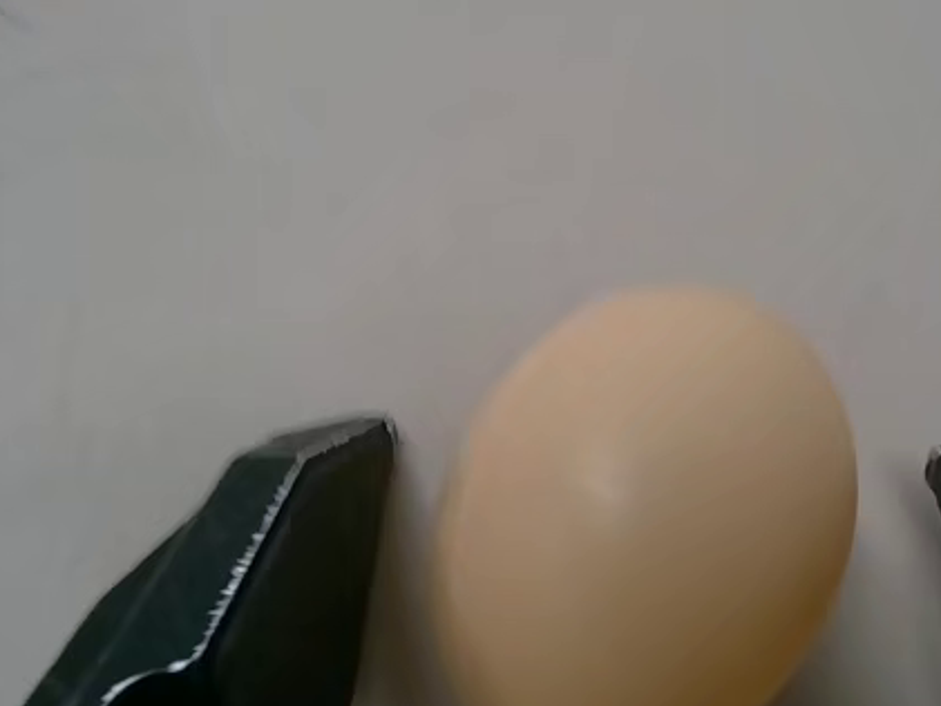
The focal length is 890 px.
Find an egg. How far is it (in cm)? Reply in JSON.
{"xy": [649, 510], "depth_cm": 7.5}
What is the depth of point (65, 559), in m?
0.093
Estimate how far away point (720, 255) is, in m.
0.129
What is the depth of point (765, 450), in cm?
8.0
